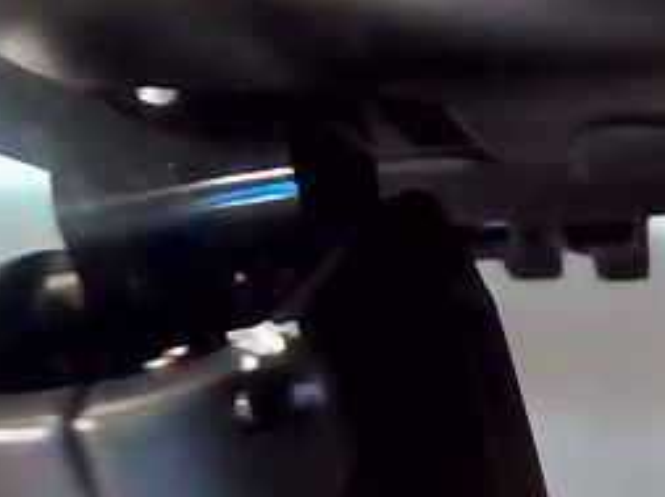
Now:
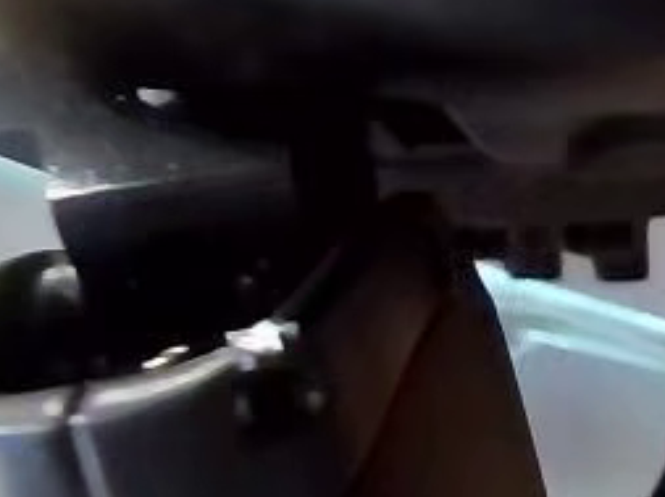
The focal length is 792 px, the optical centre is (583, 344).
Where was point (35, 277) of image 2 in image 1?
on the gripper
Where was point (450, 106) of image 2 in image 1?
on the gripper
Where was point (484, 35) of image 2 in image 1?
on the gripper
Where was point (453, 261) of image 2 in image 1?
on the gripper
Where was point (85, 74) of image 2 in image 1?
on the gripper
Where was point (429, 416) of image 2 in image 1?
on the gripper
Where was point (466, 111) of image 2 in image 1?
on the gripper
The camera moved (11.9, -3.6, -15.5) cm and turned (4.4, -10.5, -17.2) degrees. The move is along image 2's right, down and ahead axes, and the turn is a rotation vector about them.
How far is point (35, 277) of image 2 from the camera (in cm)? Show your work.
In image 1: it moves with the camera, so can't triangulate
Depth ≈ 6.2 cm
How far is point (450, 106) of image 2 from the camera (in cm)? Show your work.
In image 1: it moves with the camera, so can't triangulate
Depth ≈ 6.1 cm
